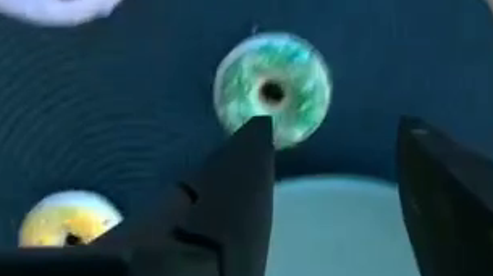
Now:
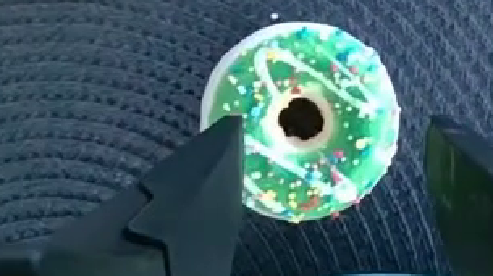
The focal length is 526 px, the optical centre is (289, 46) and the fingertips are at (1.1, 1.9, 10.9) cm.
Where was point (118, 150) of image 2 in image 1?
[166, 111]
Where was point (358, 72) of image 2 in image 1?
[297, 67]
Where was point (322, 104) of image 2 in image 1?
[278, 85]
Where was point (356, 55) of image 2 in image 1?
[298, 58]
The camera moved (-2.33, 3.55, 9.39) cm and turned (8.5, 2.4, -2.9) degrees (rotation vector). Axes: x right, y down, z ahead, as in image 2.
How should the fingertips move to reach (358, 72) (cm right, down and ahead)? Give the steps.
Same point in image 1: (297, 67)
Lens distortion: small
Without the rotation = (297, 67) rotated by (-8.5, -2.4, 2.9) degrees = (272, 146)
Disparity in x = 272 - 358 = -86 px
Pixels from centre = 272 - 289 = -17 px
Depth = (focal length · move right - pixels from centre · move ahead) / disparity = (526 · (-2.33) - (-17) · 9.39) / (-86) = (-1225.58 - (-159.63)) / (-86) = -1065.95 / (-86) = 12.4 cm
Right of the camera = (x - centre x) · depth / focal length = (358 - 289) · 12.4 / 526 = 1.6 cm
Down from the camera = (y - centre y) · depth / focal length = (72 - 46) · 12.4 / 526 = 0.6 cm
Offset = (right, down, depth) - fingertips = (1.6, 0.6, 12.4) - (1.1, 1.9, 10.9) = (0.5, -1.3, 1.5) cm
Between the fingers? no
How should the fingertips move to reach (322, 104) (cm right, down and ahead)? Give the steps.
Same point in image 1: (278, 85)
Lens distortion: small
Without the rotation = (278, 85) rotated by (-8.5, -2.4, 2.9) degrees = (251, 164)
Disparity in x = 251 - 322 = -71 px
Pixels from centre = 251 - 289 = -38 px
Depth = (focal length · move right - pixels from centre · move ahead) / disparity = (526 · (-2.33) - (-38) · 9.39) / (-71) = (-1225.58 - (-356.82)) / (-71) = -868.76 / (-71) = 12.2 cm
Right of the camera = (x - centre x) · depth / focal length = (322 - 289) · 12.2 / 526 = 0.8 cm
Down from the camera = (y - centre y) · depth / focal length = (104 - 46) · 12.2 / 526 = 1.3 cm
Offset = (right, down, depth) - fingertips = (0.8, 1.3, 12.2) - (1.1, 1.9, 10.9) = (-0.3, -0.6, 1.3) cm
Between the fingers? maybe
